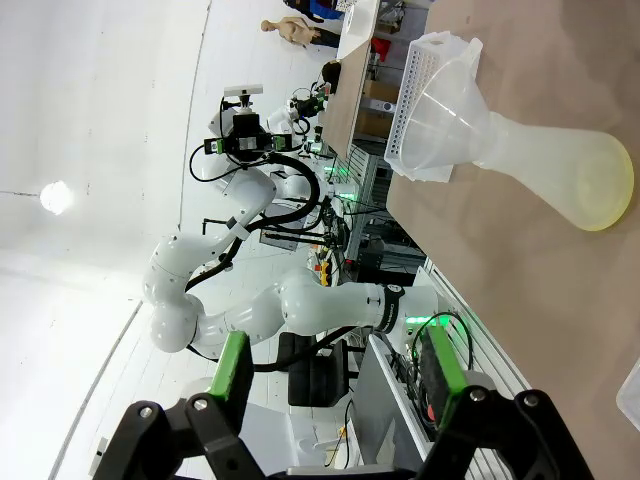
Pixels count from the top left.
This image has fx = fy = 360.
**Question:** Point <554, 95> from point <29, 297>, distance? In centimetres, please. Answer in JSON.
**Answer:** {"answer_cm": 432.4}

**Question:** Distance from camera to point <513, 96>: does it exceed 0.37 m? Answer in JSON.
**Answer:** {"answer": true}

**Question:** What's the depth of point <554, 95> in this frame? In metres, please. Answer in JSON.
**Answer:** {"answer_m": 0.373}

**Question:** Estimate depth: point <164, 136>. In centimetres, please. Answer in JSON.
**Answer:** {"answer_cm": 444.2}

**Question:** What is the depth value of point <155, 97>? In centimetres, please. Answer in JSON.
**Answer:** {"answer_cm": 422.8}

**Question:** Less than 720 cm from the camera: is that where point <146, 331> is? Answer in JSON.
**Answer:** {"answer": true}

